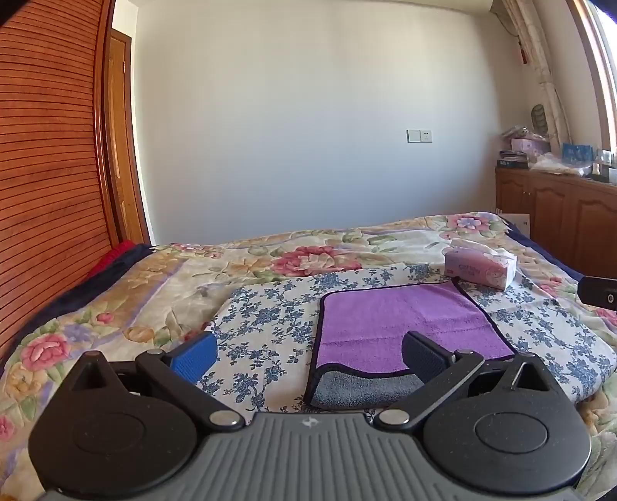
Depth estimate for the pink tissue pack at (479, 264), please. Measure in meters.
0.542m
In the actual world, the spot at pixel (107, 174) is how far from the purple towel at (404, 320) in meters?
1.061m
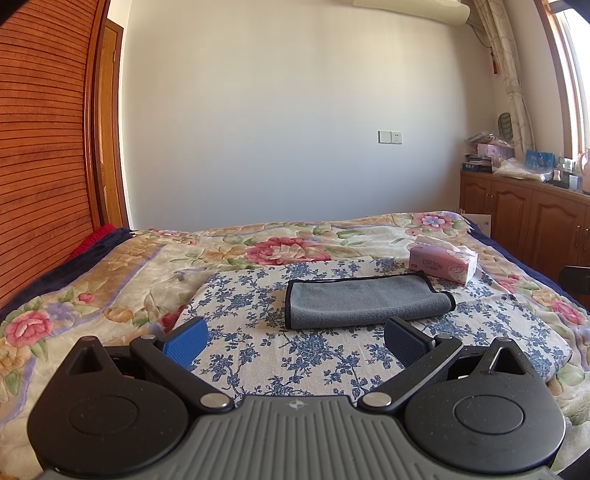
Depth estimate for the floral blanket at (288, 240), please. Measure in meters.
0.978m
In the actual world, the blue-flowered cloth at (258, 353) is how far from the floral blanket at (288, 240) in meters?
0.628m
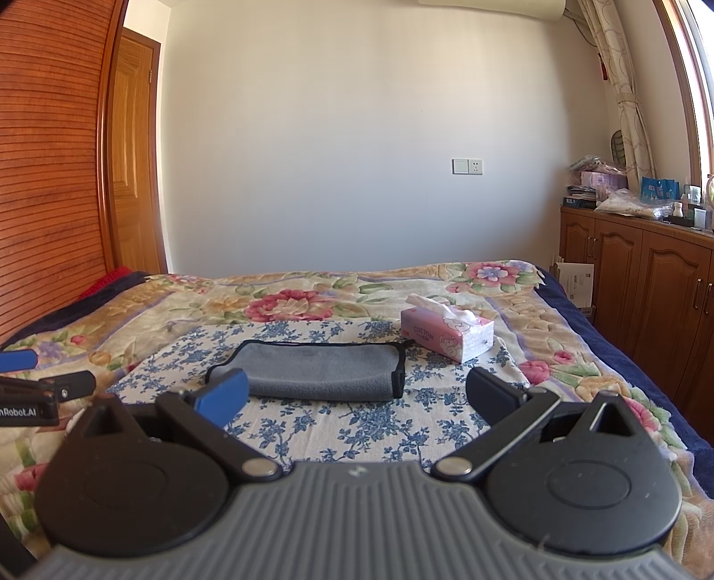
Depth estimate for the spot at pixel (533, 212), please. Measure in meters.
1.726m
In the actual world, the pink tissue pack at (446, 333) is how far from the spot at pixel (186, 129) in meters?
2.122m
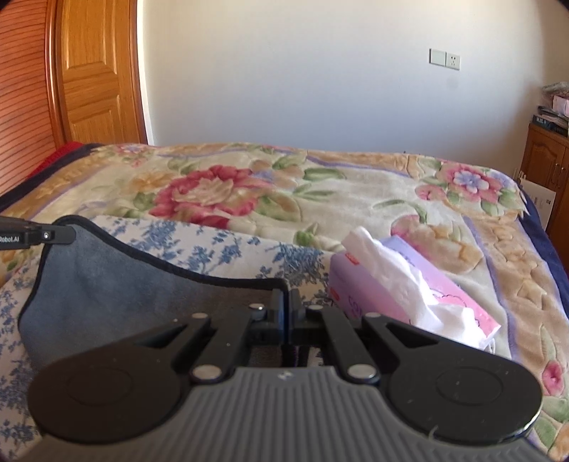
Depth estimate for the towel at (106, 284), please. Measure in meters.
0.204m
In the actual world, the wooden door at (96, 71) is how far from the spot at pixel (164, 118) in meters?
0.672m
